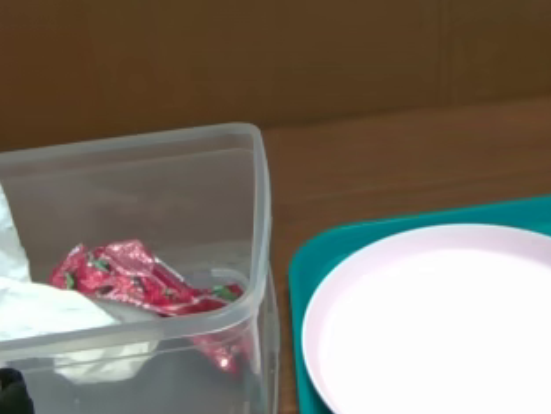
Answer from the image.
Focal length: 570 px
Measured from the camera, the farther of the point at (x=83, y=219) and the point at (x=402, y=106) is the point at (x=402, y=106).
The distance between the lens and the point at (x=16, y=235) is 0.355 meters.
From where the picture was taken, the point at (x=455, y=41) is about 0.572 meters away.
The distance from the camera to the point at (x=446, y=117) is 0.584 meters.
